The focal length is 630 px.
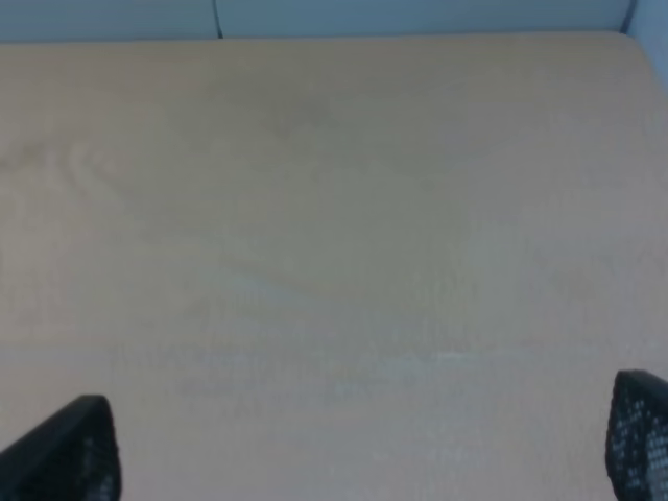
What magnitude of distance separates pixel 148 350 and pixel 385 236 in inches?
7.92

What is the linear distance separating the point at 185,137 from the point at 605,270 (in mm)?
383

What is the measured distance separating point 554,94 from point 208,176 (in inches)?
14.14

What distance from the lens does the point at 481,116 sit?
24.57 inches

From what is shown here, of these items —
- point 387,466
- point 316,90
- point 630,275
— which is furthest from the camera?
point 316,90

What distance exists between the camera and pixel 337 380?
424 millimetres

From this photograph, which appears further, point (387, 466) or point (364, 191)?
point (364, 191)

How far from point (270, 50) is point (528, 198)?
0.332 metres

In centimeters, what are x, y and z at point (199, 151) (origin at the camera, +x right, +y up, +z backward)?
(-12.4, 9.1, -58.1)

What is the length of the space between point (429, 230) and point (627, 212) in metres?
0.169

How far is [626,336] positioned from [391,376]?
171mm

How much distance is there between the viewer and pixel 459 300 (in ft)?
1.546

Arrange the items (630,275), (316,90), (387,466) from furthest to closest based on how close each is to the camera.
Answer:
1. (316,90)
2. (630,275)
3. (387,466)

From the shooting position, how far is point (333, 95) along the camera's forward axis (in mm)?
645

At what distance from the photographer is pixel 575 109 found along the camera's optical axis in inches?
24.99

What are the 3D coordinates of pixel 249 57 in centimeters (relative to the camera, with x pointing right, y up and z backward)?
(-9.3, 20.9, -69.0)

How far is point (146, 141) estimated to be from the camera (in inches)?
23.25

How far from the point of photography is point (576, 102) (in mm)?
642

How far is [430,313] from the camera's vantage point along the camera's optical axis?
0.462 metres

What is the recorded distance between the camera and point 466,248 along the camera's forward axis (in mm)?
506

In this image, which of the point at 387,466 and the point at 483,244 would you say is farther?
the point at 483,244

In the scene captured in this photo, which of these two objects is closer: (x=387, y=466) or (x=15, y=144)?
(x=387, y=466)

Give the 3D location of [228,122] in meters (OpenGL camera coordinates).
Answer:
(-0.104, 0.124, -0.612)
